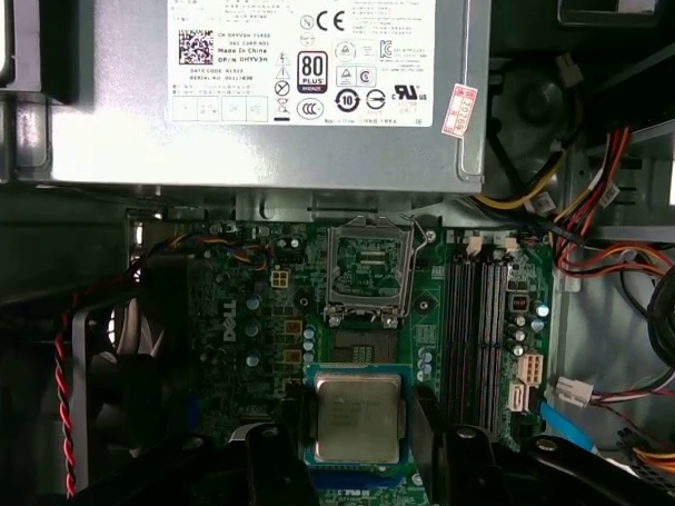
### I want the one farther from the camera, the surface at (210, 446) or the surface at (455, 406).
surface at (455, 406)

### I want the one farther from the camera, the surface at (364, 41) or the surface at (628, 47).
surface at (628, 47)

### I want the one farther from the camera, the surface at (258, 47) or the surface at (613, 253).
surface at (613, 253)

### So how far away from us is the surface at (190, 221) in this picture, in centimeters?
27.4

